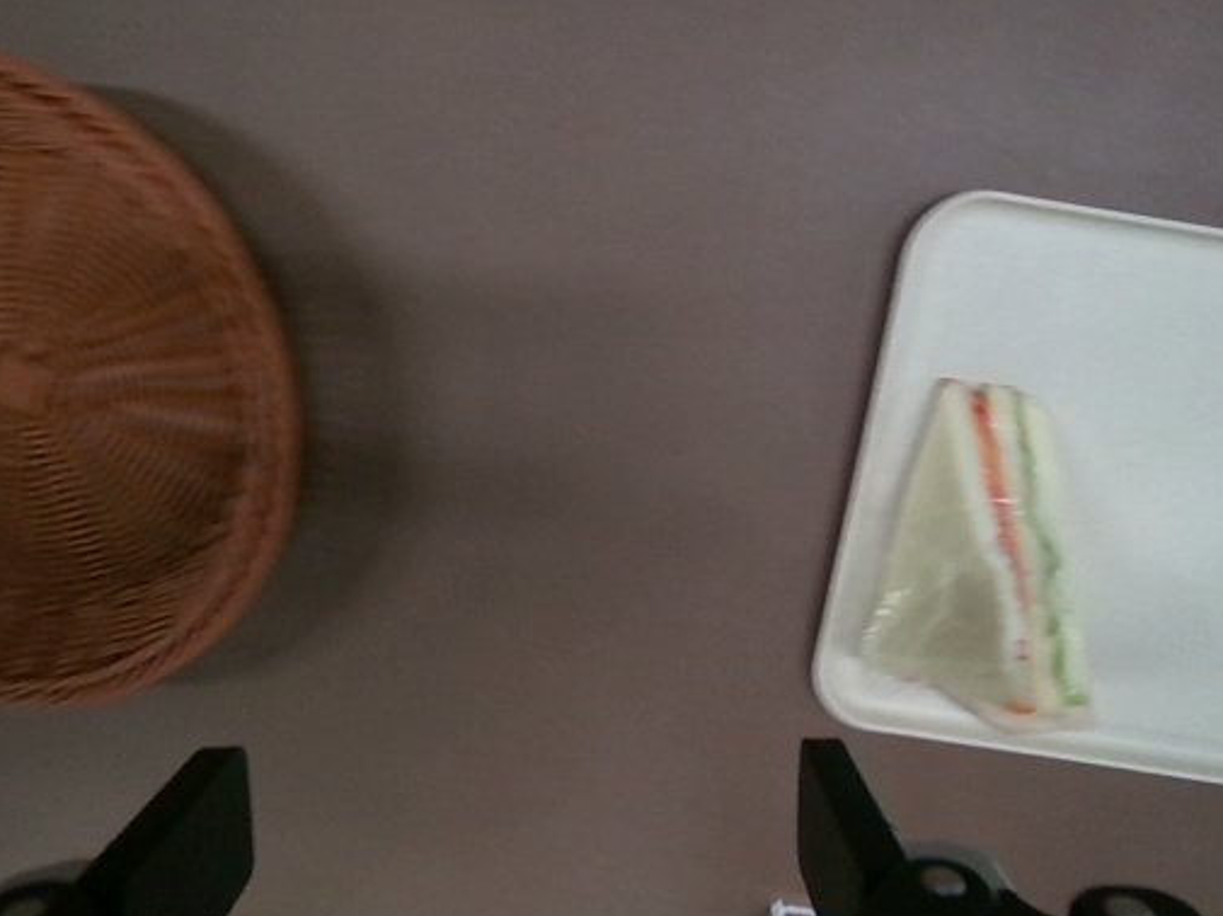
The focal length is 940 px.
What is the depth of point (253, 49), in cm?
41.0
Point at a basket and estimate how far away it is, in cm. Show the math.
Location: (44, 376)
Edge pixels: (88, 93), (88, 699)
Size in pixels = 699 − 93 = 606 px
Physical size ≈ 26.5 cm
Depth = focal length × physical size ÷ size in pixels = 940 × 26.5 ÷ 606 = 41.1 cm
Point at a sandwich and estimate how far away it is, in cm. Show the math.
Location: (994, 558)
Edge pixels: (880, 574), (1064, 545)
Size in pixels = √((1064 − 880)² + (574 − 545)²) = 186 px
Physical size ≈ 8.8 cm
Depth = focal length × physical size ÷ size in pixels = 940 × 8.8 ÷ 186 = 44.5 cm
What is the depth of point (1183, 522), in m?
0.440
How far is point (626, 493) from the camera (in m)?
0.451
